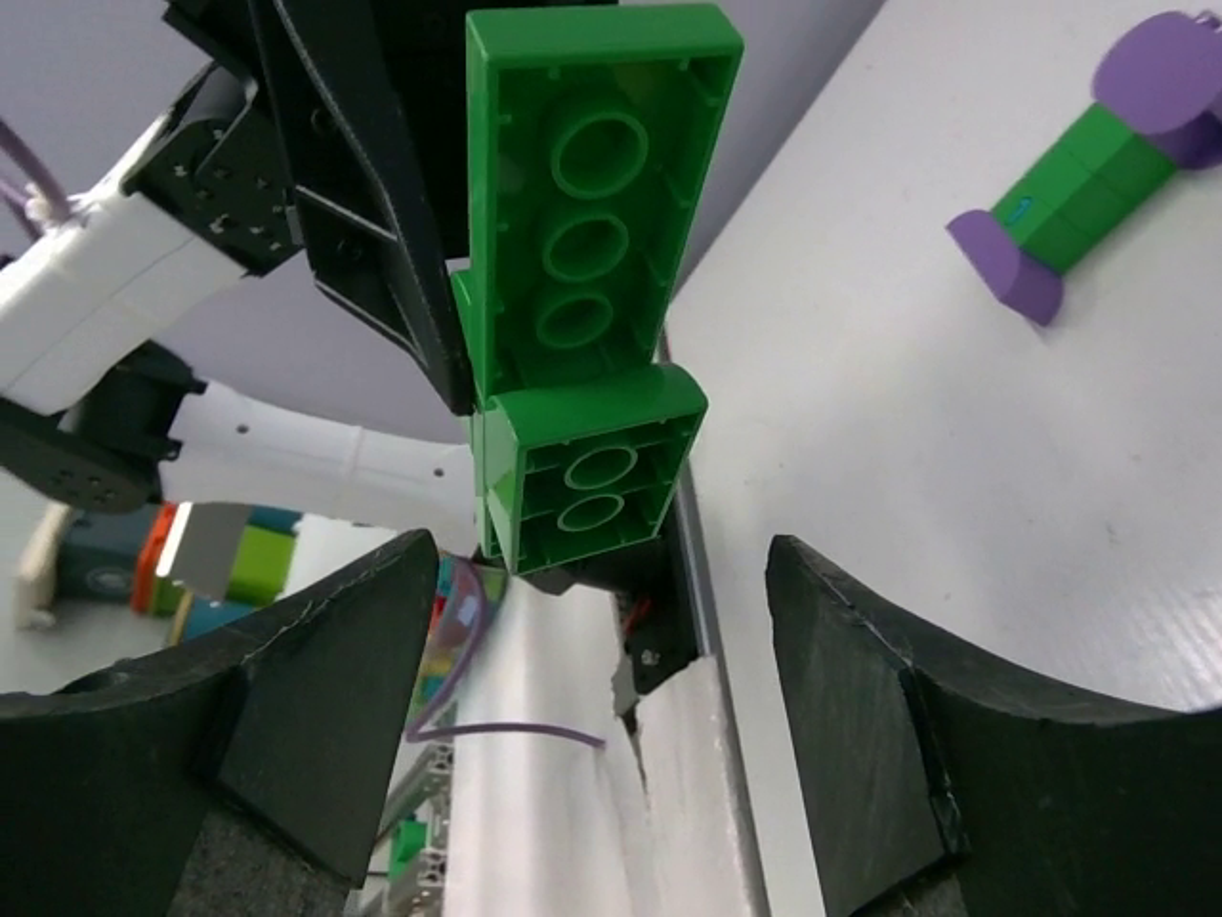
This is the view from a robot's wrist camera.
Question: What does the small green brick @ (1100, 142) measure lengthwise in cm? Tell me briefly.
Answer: It's 4.3 centimetres long.

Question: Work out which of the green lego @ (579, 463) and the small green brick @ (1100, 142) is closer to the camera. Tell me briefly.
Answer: The green lego is closer.

